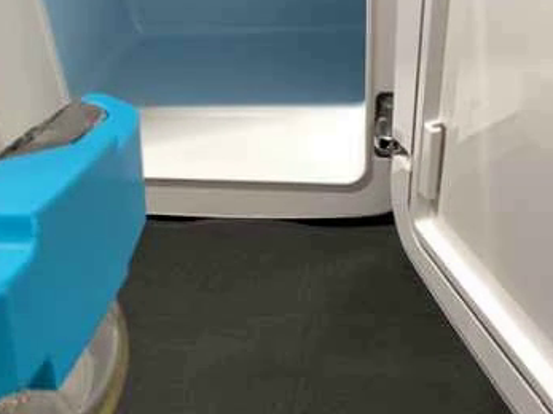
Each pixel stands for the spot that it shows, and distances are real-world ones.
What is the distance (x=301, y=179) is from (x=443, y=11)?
0.130 meters

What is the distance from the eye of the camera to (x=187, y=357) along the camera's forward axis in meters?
0.318

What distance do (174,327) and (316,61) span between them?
0.801 ft

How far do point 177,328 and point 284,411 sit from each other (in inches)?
2.97

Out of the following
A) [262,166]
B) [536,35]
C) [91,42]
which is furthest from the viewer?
[91,42]

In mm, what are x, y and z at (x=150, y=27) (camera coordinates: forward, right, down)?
(566, -101, -143)

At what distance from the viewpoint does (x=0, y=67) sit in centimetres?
40.7

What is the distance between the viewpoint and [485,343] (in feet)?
0.937

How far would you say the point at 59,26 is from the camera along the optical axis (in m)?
0.464

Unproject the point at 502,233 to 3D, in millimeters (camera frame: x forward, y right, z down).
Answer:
(269, 85, 10)

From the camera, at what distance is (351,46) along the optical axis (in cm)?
51.4

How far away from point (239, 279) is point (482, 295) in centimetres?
12.6

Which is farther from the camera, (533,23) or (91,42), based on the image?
(91,42)

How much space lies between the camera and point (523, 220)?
25.3 centimetres

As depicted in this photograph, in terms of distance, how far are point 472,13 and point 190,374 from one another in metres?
0.187

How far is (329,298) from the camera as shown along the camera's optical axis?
0.343m

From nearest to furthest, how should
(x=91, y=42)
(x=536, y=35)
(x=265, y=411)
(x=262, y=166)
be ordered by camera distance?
(x=536, y=35) → (x=265, y=411) → (x=262, y=166) → (x=91, y=42)

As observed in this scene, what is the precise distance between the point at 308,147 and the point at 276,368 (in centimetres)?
14.9

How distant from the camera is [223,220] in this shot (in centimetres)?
40.6

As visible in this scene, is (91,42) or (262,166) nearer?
(262,166)

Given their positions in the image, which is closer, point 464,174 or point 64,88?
point 464,174

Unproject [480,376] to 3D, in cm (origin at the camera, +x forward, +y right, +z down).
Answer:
(29.4, 8.5, 7.2)

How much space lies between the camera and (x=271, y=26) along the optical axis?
0.551 meters
